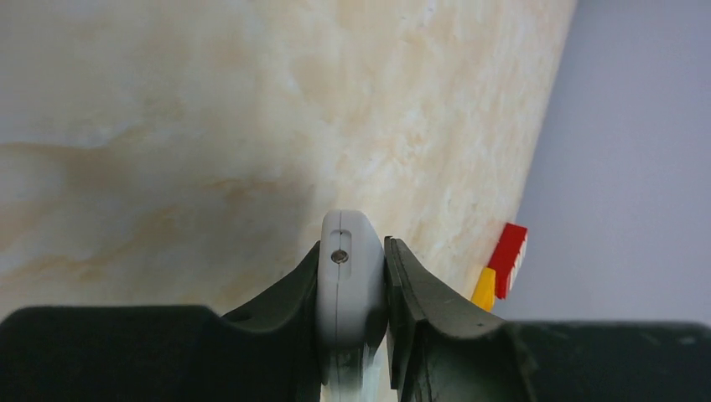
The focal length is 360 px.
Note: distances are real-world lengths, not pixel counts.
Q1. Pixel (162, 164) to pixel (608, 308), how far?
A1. Around 712 mm.

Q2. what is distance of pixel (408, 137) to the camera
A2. Around 219 mm.

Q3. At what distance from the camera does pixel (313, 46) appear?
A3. Around 136 mm.

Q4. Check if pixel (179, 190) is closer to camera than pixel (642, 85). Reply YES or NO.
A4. YES.

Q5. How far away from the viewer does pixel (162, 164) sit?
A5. Around 100 mm.

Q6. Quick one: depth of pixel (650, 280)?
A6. Around 572 mm.

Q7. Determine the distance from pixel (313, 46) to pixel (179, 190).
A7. Around 72 mm.

